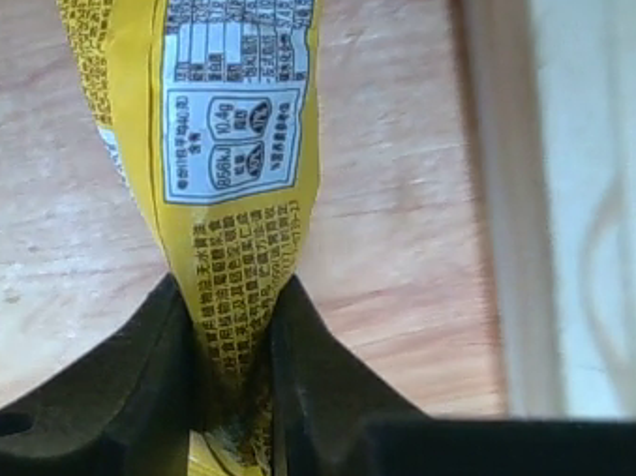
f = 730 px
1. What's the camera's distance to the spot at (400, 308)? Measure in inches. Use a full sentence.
The range from the camera to the spot at (400, 308) is 8.8 in.
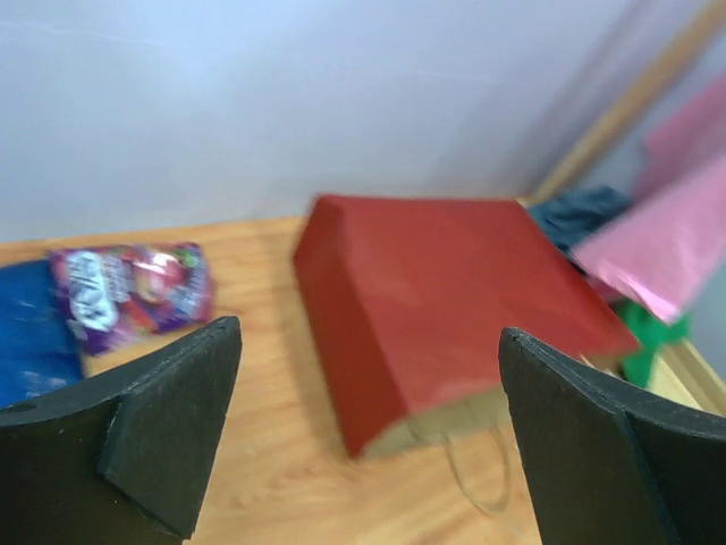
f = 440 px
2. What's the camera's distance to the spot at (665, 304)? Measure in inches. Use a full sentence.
The range from the camera to the spot at (665, 304) is 18.5 in.
